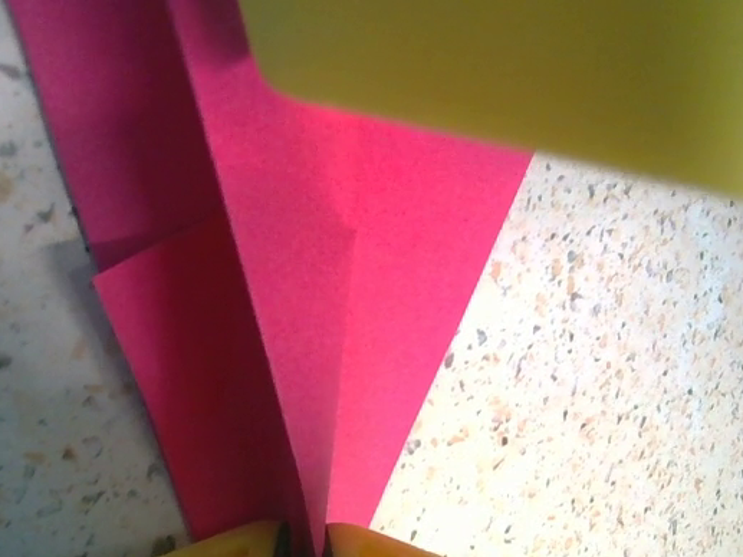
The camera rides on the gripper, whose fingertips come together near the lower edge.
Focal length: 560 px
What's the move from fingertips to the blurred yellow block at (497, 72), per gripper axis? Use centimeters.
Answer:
Right by 1.1cm / up by 7.2cm / back by 3.2cm.
